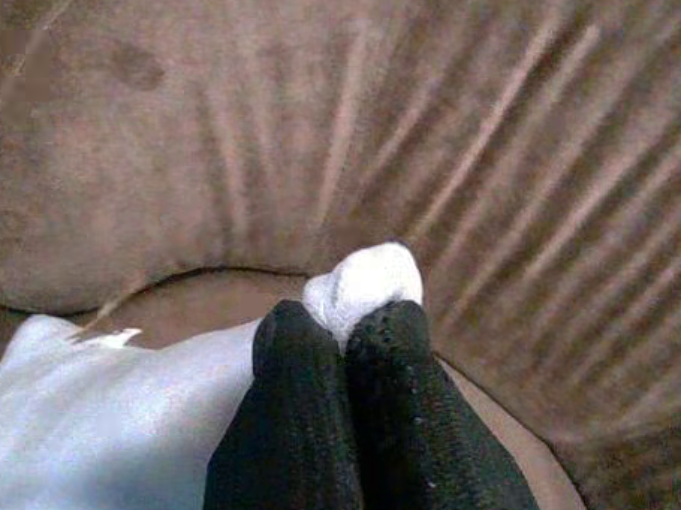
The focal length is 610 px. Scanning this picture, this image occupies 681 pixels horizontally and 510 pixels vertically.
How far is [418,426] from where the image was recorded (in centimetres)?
6.6

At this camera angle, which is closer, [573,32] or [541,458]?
[573,32]

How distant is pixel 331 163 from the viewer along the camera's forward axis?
0.500 m

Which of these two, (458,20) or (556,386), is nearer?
(458,20)

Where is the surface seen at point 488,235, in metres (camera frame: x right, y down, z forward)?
(0.122, -0.016, 0.518)

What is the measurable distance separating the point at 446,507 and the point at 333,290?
4.0 cm

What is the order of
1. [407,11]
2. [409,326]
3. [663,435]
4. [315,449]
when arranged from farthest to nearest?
[663,435] > [407,11] > [409,326] > [315,449]

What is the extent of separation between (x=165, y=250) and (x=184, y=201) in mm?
55

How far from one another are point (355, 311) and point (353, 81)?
395mm

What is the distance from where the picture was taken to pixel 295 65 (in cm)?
43.6

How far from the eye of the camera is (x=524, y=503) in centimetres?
6.3

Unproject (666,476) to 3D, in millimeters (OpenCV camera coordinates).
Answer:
(278, 190, 535)

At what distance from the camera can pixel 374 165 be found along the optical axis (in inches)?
19.86

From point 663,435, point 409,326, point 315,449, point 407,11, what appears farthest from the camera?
point 663,435

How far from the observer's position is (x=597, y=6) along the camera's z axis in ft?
1.465

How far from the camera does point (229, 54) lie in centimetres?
40.7

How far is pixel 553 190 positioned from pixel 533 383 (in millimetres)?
192

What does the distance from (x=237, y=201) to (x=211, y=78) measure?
0.115 m

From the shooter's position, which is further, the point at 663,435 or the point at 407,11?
the point at 663,435

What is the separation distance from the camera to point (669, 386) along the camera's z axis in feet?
1.712

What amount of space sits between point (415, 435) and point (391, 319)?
0.024 m

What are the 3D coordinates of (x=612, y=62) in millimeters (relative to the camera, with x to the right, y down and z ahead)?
(192, -136, 456)

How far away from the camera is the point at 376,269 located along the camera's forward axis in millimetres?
95
